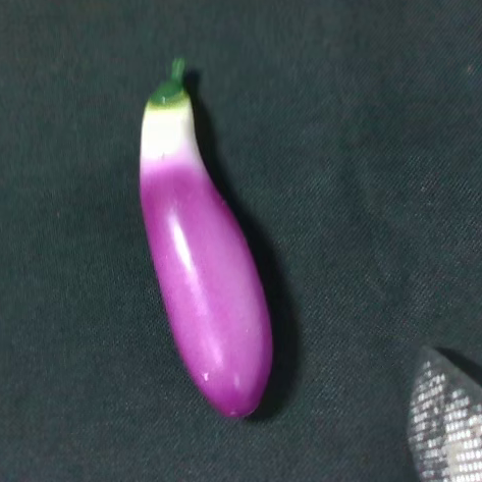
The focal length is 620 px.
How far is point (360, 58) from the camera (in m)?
0.37
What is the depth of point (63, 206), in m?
0.36
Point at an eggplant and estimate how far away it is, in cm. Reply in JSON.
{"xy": [202, 260], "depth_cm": 29.8}
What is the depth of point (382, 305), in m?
0.33
